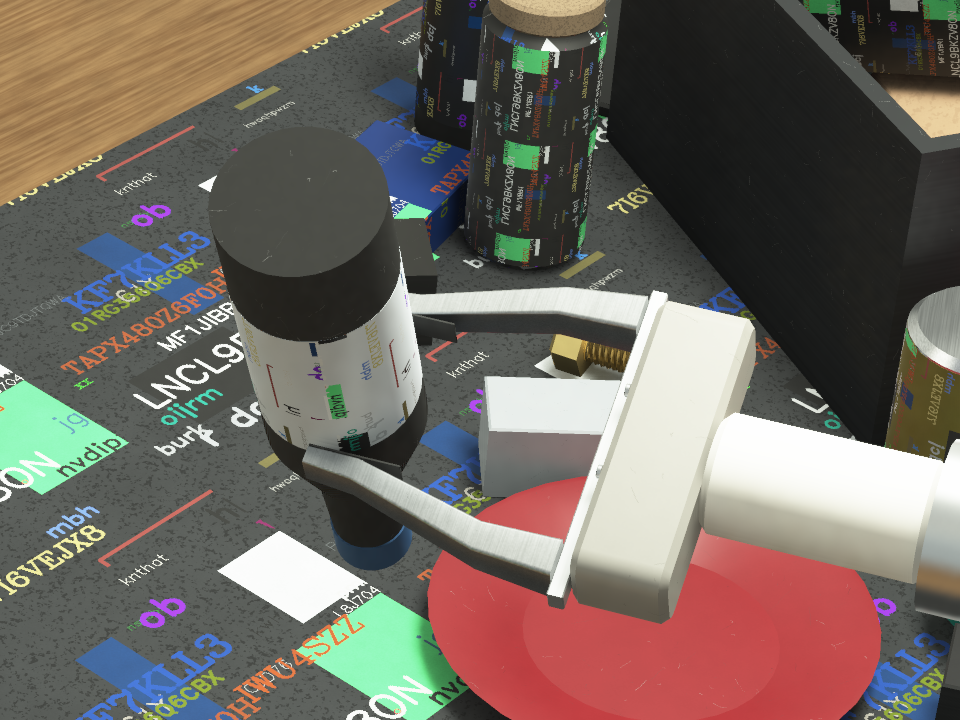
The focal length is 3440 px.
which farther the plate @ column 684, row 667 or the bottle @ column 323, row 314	the plate
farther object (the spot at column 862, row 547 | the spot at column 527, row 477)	the spot at column 527, row 477
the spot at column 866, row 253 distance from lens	1.62 m
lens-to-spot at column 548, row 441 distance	1.58 m
